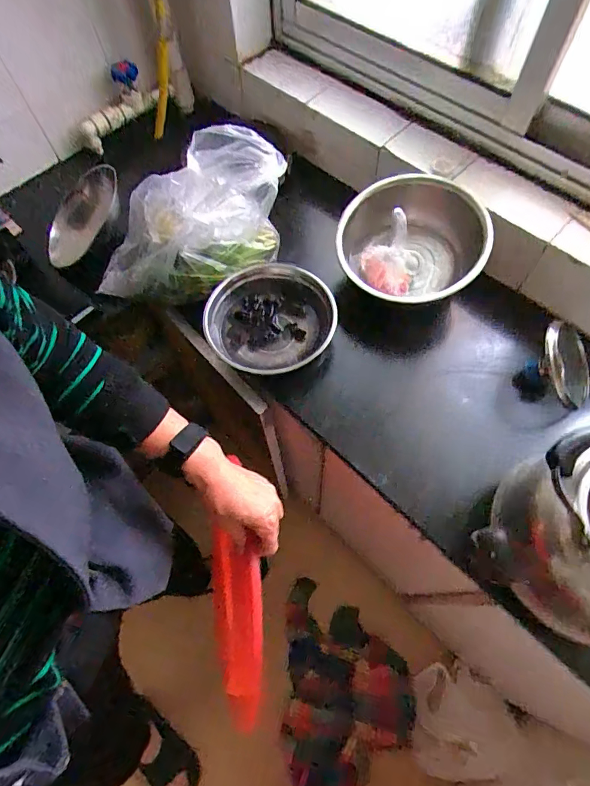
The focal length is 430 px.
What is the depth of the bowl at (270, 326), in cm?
75.9
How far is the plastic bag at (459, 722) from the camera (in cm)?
101.4
